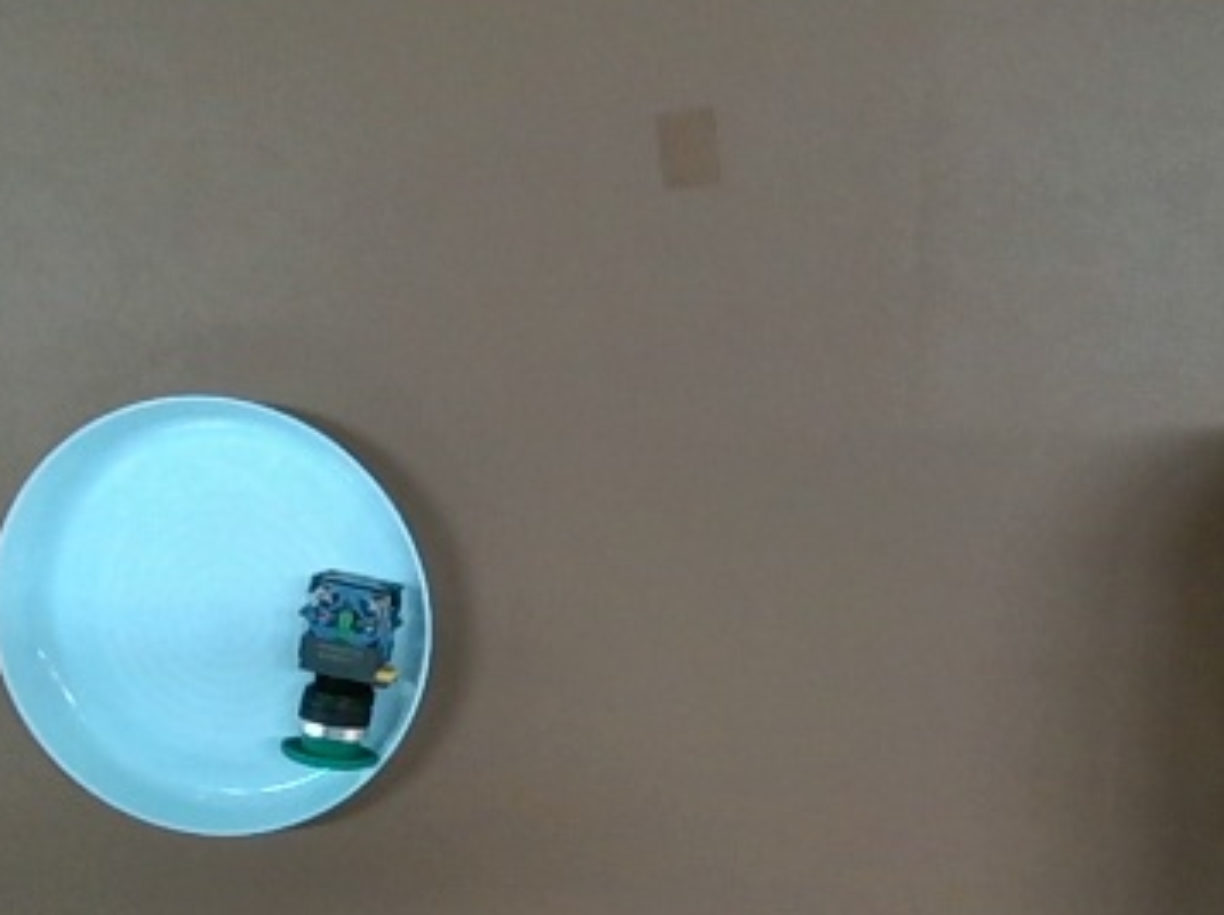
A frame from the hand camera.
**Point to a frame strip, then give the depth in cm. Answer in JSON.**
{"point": null, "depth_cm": null}

**the depth at the blue-green switch (cm)? Answer in JSON.**
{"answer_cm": 53.8}

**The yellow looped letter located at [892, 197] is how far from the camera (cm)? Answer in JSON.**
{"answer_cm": null}

